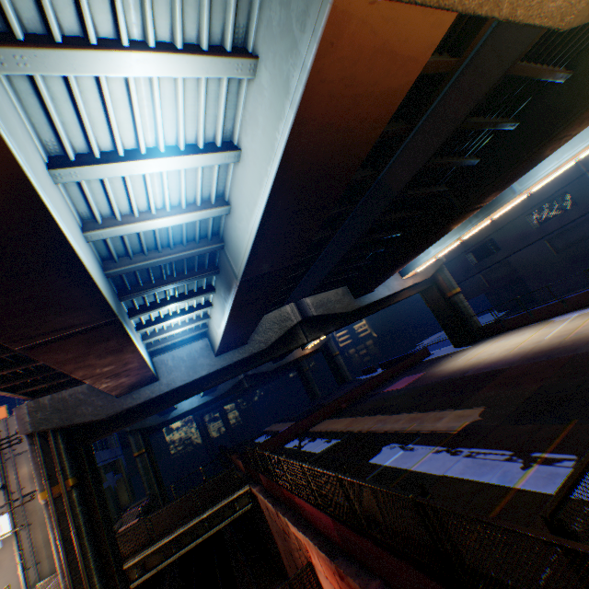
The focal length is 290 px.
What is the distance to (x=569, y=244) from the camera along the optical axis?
27.6 metres

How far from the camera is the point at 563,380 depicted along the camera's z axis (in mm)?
10672

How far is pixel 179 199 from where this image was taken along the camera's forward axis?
277 inches

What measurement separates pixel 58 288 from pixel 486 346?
25718mm

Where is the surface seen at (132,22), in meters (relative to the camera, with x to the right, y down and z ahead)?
(-2.09, -3.51, 3.80)

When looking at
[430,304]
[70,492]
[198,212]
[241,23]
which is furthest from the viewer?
[430,304]

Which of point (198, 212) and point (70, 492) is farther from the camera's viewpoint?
point (70, 492)

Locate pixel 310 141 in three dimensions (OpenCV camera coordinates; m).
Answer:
(0.27, -2.54, 4.88)

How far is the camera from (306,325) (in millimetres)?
22312

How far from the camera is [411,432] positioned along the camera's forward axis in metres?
13.0

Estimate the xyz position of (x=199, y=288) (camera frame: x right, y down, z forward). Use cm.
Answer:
(-388, -24, 1201)

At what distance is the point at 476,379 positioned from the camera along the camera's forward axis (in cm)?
1577

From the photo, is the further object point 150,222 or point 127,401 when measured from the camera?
point 127,401

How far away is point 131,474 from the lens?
57750 millimetres

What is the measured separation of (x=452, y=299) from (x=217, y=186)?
26092mm

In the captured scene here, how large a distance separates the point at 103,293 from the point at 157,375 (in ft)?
41.0

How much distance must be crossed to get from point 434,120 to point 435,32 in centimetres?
716

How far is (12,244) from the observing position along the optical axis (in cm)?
402

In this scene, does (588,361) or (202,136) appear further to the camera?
(588,361)

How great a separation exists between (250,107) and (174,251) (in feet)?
15.7

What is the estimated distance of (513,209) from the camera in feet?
99.4

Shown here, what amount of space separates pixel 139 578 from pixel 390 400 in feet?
59.2

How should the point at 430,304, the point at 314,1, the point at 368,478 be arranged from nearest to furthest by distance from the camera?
the point at 314,1 < the point at 368,478 < the point at 430,304
